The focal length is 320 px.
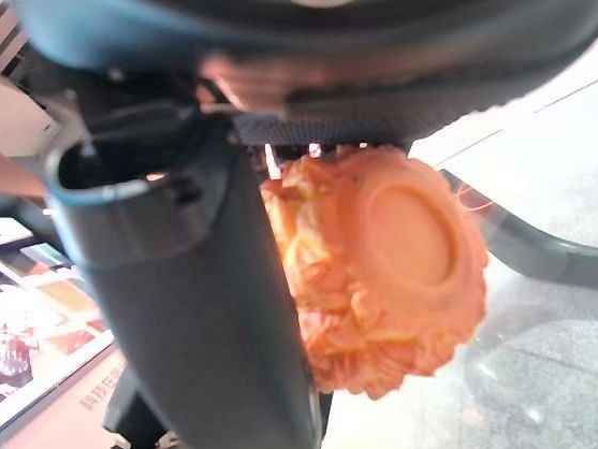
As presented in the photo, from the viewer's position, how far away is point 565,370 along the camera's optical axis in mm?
509

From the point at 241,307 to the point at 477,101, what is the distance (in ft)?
0.196

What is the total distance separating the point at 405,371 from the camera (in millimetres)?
91

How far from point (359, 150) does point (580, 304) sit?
677 mm

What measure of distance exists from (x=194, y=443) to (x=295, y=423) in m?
0.023

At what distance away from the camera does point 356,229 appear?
3.61 inches

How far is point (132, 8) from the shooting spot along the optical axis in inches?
1.86

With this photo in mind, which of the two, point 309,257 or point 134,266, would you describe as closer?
point 134,266

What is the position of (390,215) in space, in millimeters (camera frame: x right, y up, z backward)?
(27, 3, -95)

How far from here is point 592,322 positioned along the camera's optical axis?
51.7cm

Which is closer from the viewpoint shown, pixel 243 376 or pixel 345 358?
pixel 243 376

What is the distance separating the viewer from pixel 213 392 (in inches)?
2.51

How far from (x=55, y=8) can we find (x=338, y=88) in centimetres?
4.3

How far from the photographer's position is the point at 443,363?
0.094 metres

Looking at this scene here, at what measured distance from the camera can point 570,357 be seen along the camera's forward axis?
1.688ft

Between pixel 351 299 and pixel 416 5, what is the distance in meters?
0.068

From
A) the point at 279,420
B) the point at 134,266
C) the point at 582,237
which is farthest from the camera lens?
the point at 582,237

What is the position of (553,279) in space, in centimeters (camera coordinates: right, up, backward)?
(49.8, -10.8, -61.7)

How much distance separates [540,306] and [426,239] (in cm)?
67.8

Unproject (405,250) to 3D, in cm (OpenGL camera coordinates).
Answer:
(3.2, -0.8, -9.5)

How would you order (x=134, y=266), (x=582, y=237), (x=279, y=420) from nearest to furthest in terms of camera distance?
(x=134, y=266) → (x=279, y=420) → (x=582, y=237)

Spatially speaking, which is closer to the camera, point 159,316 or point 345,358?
point 159,316

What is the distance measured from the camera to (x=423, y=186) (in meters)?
0.099
